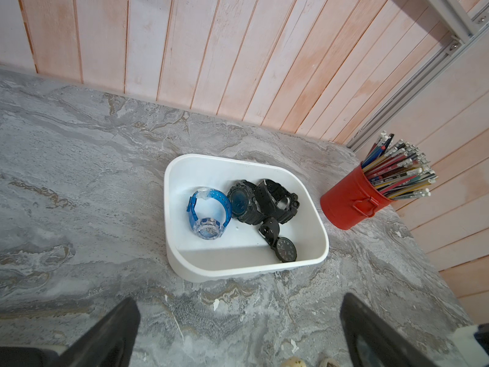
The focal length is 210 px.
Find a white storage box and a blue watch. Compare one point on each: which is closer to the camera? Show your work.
White storage box: at (239, 254), depth ≈ 30.5 cm
Blue watch: at (206, 227), depth ≈ 27.1 cm
Comparison: 27.1 < 30.5
Answer: blue watch
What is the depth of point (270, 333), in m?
0.266
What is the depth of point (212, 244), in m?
0.297
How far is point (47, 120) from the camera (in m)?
0.300
